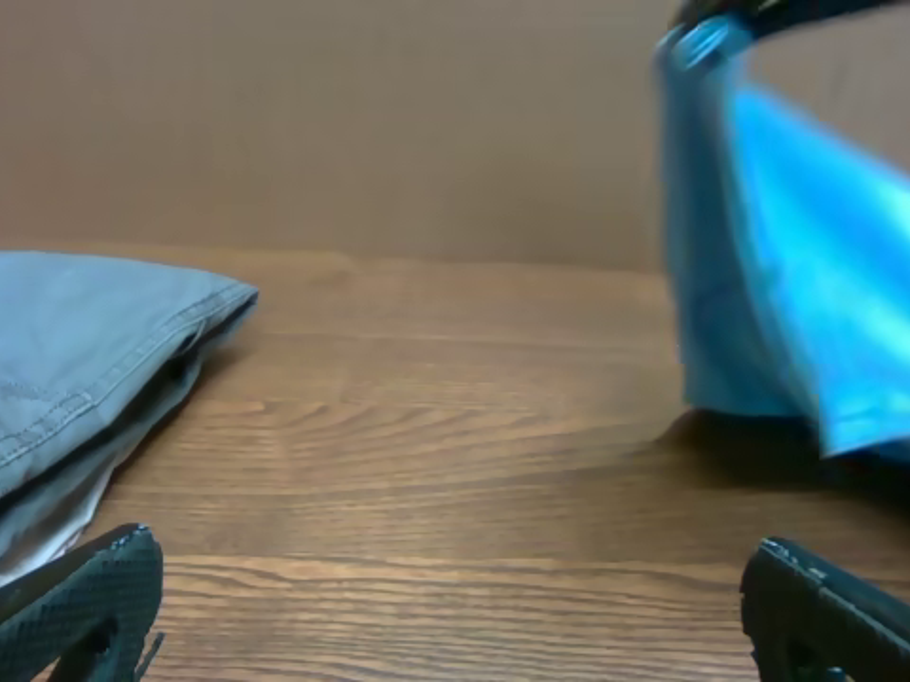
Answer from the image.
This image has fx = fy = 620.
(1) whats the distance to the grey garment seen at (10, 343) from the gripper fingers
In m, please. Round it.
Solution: 0.31m
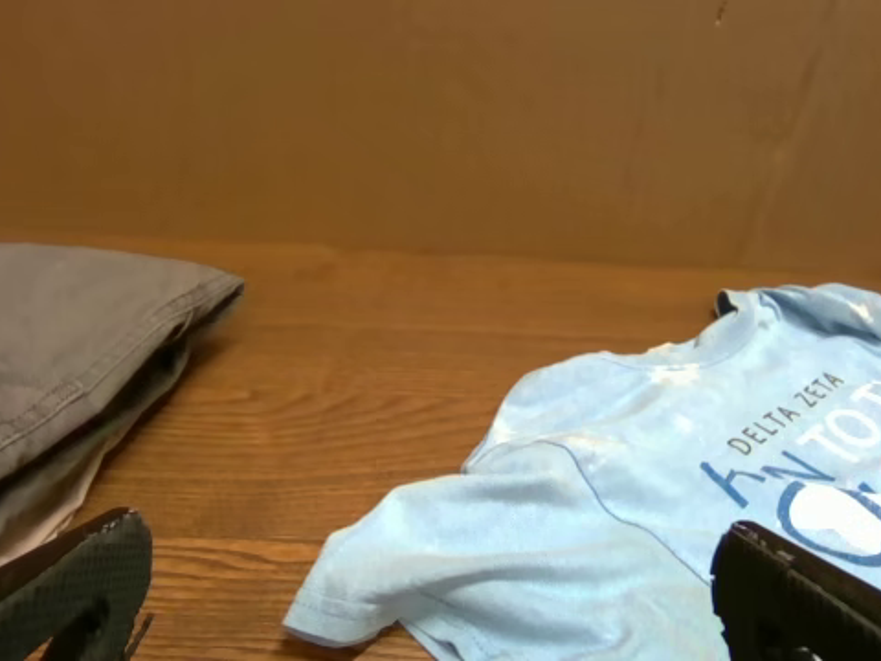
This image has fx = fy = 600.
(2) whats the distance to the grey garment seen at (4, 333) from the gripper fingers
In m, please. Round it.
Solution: 0.31m
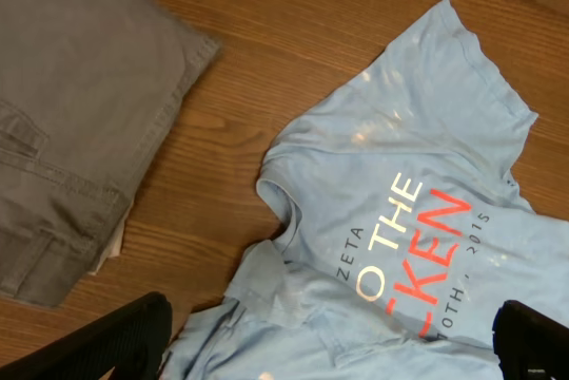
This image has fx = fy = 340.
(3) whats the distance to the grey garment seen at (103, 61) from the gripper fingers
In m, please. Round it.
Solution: 0.28m
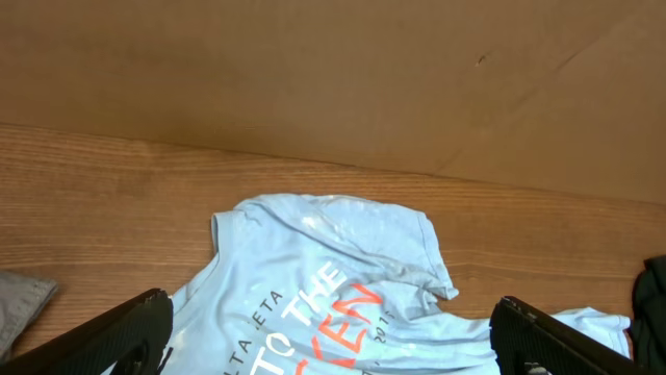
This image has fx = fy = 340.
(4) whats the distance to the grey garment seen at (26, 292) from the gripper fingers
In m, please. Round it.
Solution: 0.32m
